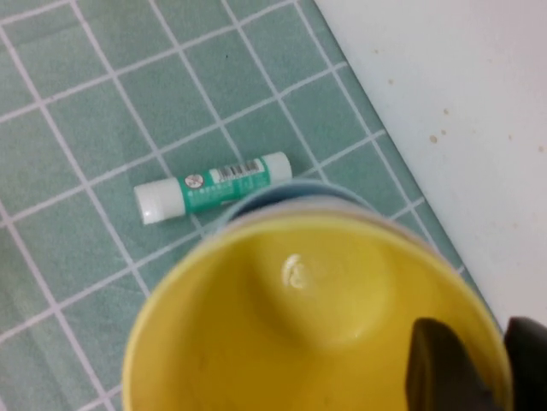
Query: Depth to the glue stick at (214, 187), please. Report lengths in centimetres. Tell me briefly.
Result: The depth is 27.8 cm.
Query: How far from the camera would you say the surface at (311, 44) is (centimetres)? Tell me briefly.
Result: Roughly 32.9 cm from the viewpoint.
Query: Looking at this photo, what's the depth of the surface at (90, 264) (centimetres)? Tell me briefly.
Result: Somewhere near 26.7 cm.
